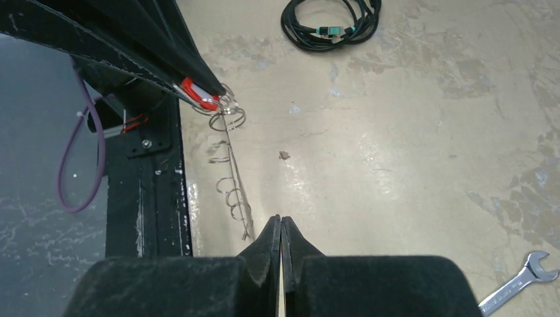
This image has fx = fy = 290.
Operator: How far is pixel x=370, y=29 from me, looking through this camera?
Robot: approximately 49.7cm
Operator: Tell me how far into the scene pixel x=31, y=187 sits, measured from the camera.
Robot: approximately 42.3cm
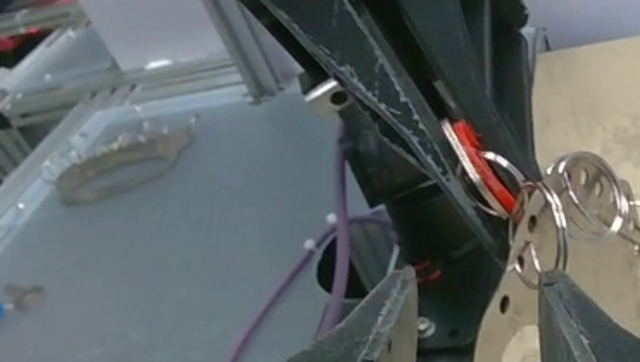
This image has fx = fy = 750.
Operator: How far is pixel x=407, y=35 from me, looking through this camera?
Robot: approximately 18.4cm
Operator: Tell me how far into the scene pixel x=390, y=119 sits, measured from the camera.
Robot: approximately 18.3cm
